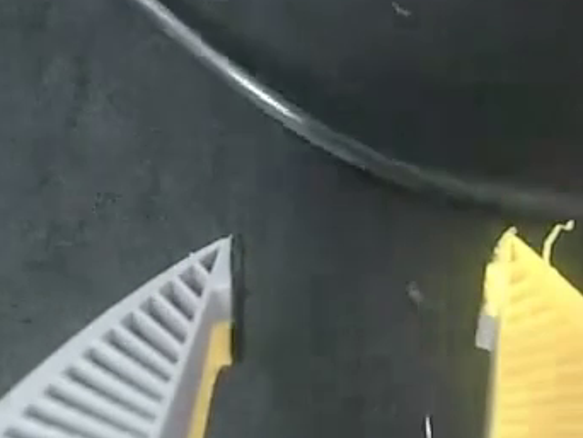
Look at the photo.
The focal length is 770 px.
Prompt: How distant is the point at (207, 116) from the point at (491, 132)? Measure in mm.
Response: 56 mm

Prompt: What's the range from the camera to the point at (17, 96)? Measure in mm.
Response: 147 mm

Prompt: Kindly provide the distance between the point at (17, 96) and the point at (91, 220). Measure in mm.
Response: 27 mm

